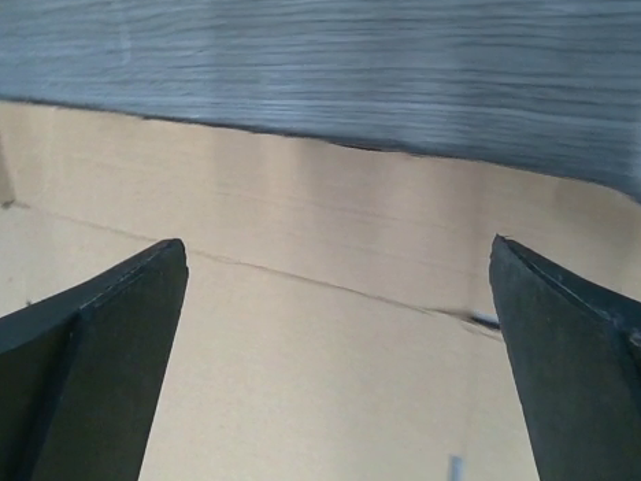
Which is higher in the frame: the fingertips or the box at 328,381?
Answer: the fingertips
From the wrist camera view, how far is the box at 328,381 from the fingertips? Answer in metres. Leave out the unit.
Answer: 0.105
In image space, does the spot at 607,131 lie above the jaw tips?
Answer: yes
